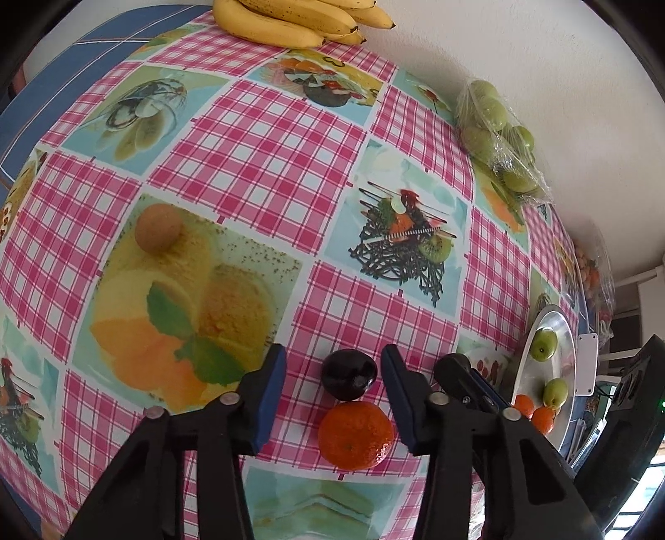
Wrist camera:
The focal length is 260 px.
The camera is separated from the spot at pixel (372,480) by 5.3in.
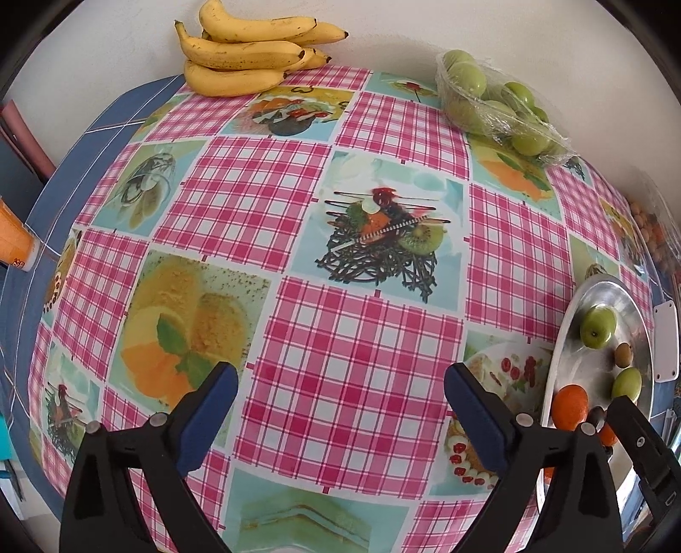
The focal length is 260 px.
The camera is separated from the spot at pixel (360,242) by 7.0in.
